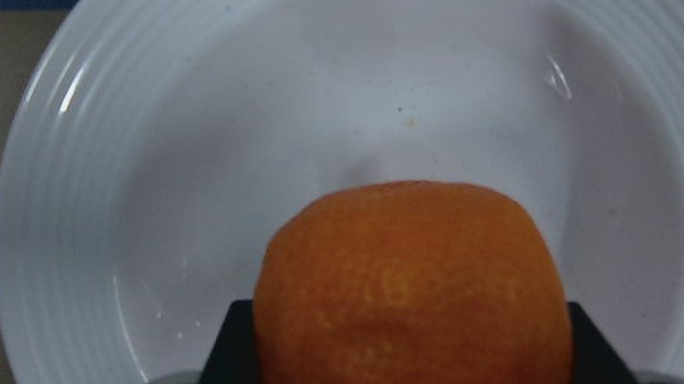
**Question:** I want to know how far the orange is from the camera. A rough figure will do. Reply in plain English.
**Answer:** The orange has a depth from the camera of 14 cm.

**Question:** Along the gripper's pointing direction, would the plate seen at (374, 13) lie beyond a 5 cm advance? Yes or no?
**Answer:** no

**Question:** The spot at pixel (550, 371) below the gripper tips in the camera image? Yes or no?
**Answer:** Yes.

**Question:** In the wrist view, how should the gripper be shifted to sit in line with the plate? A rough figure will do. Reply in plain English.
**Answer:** To center the plate on the tool axis, the gripper moves 1 cm to the left and 8 cm up.

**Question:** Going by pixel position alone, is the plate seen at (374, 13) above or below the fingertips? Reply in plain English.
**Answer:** The plate seen at (374, 13) appears above the fingertips in the picture.

